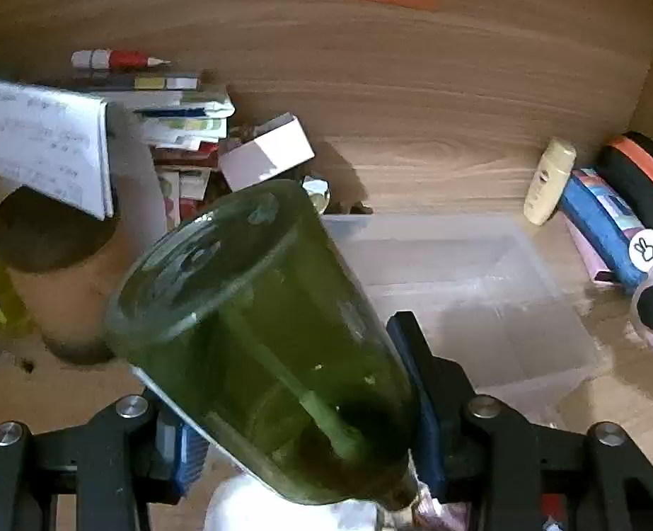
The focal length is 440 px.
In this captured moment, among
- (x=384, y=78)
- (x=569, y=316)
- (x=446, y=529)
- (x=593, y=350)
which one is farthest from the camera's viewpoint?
(x=384, y=78)

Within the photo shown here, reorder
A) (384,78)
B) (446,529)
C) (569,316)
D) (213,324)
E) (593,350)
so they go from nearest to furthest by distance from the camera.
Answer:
1. (213,324)
2. (446,529)
3. (593,350)
4. (569,316)
5. (384,78)

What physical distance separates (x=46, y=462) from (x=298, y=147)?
11.46 inches

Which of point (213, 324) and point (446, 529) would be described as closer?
point (213, 324)

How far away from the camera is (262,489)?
18.4cm

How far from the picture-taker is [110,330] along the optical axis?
2.90 inches

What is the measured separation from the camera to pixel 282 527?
0.613 feet

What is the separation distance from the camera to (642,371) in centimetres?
32.7

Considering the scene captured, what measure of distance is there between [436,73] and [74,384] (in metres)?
0.41

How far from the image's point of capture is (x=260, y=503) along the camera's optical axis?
0.18m

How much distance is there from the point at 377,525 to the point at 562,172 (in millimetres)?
387

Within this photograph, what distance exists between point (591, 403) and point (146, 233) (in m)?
0.38

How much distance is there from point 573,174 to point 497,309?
20.5 centimetres

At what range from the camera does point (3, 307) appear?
10.00 inches

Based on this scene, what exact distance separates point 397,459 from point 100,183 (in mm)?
180

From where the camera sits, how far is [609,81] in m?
0.40

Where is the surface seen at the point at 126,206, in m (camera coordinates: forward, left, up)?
(0.280, 0.140, 0.039)

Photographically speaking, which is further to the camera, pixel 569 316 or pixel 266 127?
pixel 266 127

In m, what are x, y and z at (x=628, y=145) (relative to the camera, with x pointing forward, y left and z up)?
(0.398, -0.350, 0.125)

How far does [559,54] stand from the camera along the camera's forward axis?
372 millimetres

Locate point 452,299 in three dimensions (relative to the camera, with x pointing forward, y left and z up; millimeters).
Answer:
(376, -112, -31)

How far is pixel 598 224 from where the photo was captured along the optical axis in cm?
39.4
